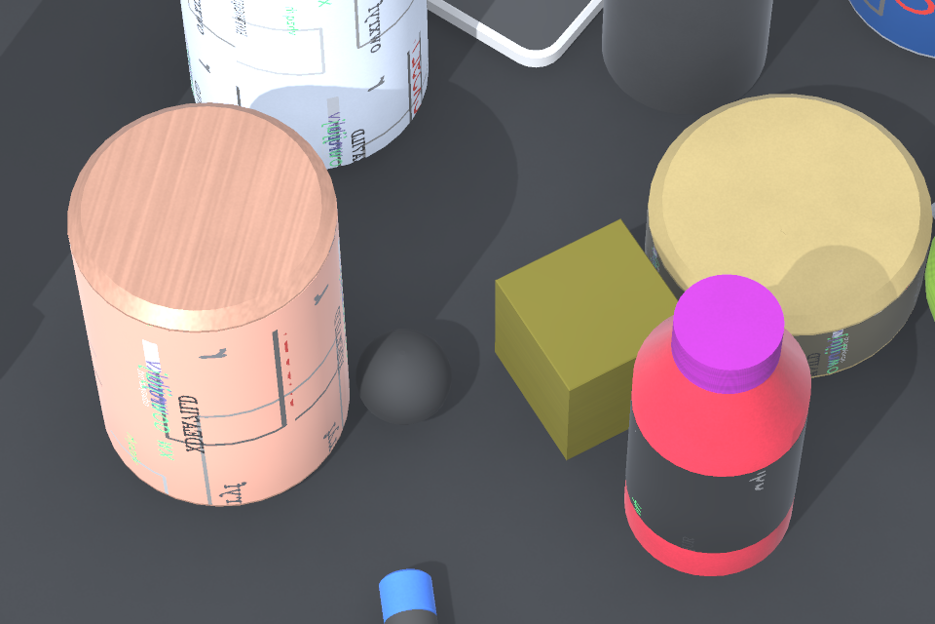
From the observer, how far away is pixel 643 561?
1.033m

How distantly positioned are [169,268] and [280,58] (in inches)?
4.38

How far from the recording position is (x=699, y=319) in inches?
37.53

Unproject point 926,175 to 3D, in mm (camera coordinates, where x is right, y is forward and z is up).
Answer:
(143, 1100, 42)

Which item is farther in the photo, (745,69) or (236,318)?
(745,69)

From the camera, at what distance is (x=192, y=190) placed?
968 mm

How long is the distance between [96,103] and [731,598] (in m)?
0.260

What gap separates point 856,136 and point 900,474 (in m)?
0.103

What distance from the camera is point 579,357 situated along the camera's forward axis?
1.018 m

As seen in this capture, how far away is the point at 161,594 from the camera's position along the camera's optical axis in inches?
40.47

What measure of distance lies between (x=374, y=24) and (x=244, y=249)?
11.2 centimetres

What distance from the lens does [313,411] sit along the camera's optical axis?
101.5cm

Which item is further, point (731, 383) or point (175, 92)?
point (175, 92)

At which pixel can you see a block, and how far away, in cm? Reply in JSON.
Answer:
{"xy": [580, 332], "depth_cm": 102.2}

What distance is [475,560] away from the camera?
1.033 m

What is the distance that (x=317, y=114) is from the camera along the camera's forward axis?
106.9 cm

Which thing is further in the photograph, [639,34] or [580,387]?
[639,34]

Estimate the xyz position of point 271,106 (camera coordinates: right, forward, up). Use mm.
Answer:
(-59, 1067, 62)
